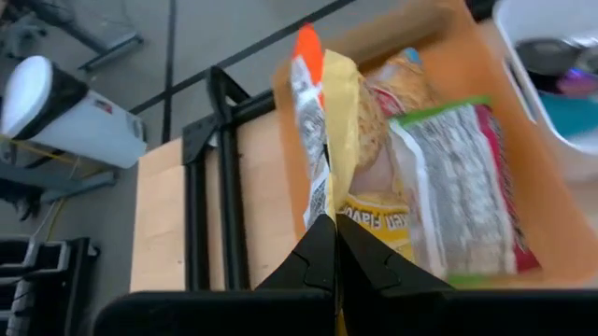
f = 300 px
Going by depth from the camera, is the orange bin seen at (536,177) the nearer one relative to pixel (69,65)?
yes
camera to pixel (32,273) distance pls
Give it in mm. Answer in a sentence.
In this image, the depth of pixel (32,273) is roughly 1379 millimeters.
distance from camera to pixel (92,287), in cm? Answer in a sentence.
The range from the camera to pixel (92,287) is 158 centimeters.
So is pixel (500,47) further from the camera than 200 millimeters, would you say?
yes
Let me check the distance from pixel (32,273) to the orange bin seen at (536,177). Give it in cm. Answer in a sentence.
Between pixel (32,273) and the orange bin seen at (536,177), the distance is 189 centimeters.
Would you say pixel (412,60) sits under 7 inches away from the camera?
no
